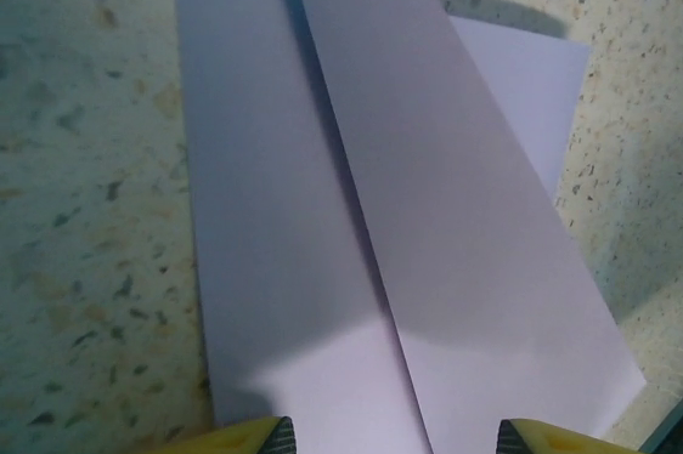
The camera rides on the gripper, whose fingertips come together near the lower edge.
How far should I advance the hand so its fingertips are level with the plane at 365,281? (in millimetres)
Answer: 21 millimetres
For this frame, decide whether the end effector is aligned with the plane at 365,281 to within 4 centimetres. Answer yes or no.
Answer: yes
